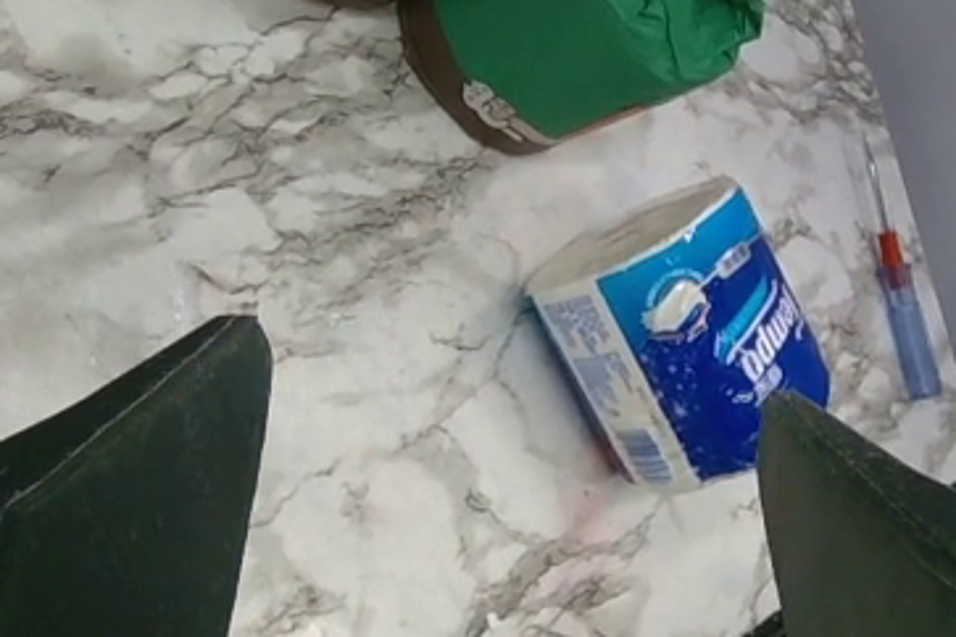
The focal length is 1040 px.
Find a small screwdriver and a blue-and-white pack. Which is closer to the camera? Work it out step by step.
Small screwdriver: pixel (902, 301), depth ≈ 73.0 cm
Blue-and-white pack: pixel (675, 319), depth ≈ 43.2 cm
Depths: 43.2 < 73.0
Closer to the camera: blue-and-white pack
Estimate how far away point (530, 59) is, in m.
0.443
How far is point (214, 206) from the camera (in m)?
0.399
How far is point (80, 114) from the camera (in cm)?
37.0
